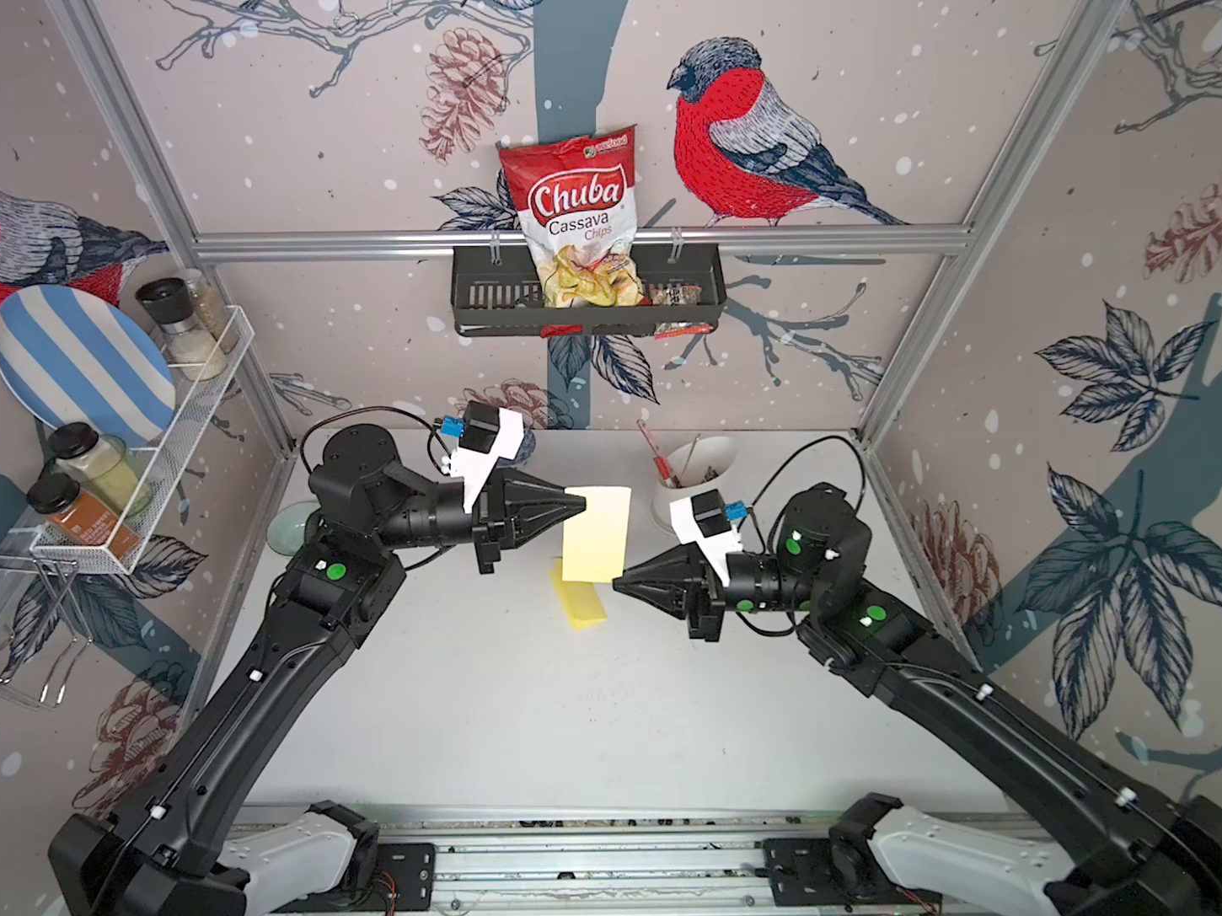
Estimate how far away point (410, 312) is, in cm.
108.2
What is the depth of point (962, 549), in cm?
101.2
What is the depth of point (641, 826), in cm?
81.0
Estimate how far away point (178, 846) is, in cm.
38.5
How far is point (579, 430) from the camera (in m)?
1.283
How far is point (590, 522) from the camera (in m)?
0.575
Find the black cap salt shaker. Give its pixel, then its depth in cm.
(198, 359), 84.7 cm
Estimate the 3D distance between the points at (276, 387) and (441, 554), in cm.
77.5
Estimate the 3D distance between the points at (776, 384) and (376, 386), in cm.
79.6
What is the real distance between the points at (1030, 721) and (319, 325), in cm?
110.1
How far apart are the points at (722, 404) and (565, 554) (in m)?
0.765
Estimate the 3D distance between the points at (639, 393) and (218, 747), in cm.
98.2
